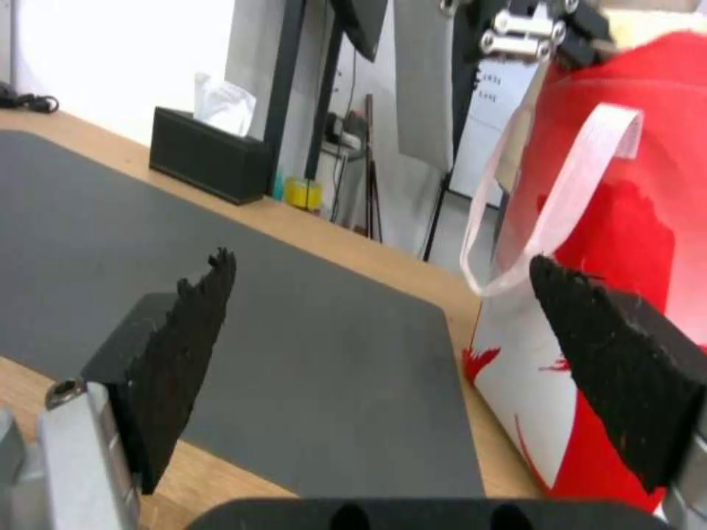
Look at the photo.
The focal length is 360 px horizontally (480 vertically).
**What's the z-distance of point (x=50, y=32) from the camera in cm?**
87.9 cm

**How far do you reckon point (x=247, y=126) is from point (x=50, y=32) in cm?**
55.8 cm

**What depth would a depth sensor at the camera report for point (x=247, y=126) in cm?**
80.5 cm

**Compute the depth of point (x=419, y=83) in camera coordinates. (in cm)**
176.4 cm

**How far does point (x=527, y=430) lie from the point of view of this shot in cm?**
32.8 cm

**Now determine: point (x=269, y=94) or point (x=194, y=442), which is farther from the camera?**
point (x=269, y=94)

